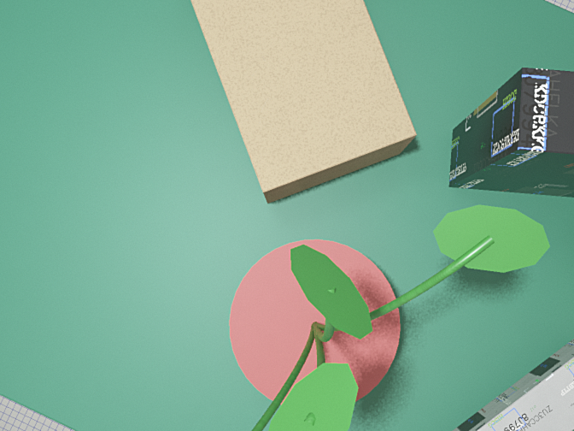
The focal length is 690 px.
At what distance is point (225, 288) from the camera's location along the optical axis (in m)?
0.619

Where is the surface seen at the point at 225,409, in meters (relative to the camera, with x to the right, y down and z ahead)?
(-0.054, 0.170, 0.611)

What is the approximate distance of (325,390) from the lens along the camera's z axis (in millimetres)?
242

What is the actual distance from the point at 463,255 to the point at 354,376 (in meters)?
0.236

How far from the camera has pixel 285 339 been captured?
0.504 metres

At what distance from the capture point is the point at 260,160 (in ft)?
1.762

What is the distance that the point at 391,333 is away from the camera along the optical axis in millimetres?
504

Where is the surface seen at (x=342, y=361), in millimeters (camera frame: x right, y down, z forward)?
(40, 106, 503)

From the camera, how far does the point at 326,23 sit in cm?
54.5

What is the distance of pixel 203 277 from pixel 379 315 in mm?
318

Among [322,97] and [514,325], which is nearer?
[322,97]

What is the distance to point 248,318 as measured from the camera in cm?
50.6

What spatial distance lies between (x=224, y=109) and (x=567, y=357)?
36.8 centimetres

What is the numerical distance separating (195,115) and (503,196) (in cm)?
28.9

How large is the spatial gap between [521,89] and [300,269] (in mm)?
255

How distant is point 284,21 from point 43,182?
26.3 cm

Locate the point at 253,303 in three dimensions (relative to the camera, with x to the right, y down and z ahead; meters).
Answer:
(-0.025, 0.064, 0.507)

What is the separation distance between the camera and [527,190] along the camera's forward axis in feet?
1.974

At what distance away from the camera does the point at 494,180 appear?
0.560 metres
